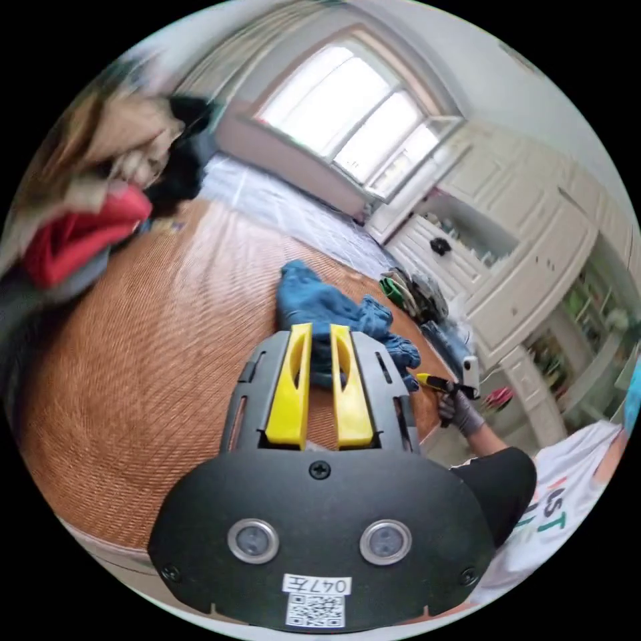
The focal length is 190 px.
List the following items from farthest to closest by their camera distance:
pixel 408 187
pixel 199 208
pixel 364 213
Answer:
pixel 364 213, pixel 408 187, pixel 199 208

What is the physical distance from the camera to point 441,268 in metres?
3.014

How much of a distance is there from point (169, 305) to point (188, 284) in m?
0.105

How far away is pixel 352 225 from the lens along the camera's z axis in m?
4.171

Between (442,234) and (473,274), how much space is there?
3.443ft

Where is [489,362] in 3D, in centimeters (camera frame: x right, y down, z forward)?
(267.5, 58.6, 227.1)

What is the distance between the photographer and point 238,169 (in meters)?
1.989

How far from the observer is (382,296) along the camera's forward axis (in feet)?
5.633

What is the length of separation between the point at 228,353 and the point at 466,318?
3416mm

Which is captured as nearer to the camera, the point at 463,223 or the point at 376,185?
the point at 463,223

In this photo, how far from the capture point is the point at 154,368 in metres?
0.288

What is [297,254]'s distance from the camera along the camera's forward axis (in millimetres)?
1137

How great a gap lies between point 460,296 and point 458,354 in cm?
165.9

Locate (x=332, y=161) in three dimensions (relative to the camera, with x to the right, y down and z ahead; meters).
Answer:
(0.268, -4.073, 3.591)

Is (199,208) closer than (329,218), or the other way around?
(199,208)

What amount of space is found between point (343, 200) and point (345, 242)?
2772 mm

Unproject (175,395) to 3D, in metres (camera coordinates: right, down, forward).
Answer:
(-0.290, 0.137, 0.290)

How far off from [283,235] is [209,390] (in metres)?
1.150

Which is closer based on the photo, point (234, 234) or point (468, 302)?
point (234, 234)

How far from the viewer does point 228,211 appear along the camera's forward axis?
0.932 m

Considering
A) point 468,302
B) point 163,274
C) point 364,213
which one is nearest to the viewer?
point 163,274

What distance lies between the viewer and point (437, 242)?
299.5 centimetres

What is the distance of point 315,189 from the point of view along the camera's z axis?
3.809 meters
